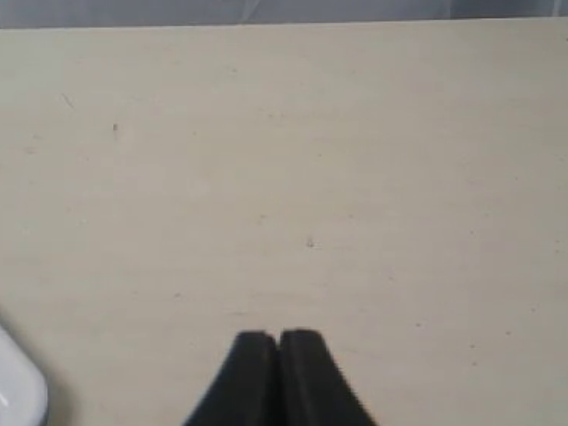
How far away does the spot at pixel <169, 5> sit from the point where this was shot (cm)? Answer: 77 cm
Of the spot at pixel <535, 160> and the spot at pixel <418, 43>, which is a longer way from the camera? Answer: The spot at pixel <418, 43>
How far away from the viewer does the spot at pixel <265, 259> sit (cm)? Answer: 40 cm
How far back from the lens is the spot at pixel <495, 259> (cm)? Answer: 40 cm
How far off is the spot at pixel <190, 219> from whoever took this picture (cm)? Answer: 43 cm
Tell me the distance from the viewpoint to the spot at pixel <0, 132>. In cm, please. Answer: 51 cm
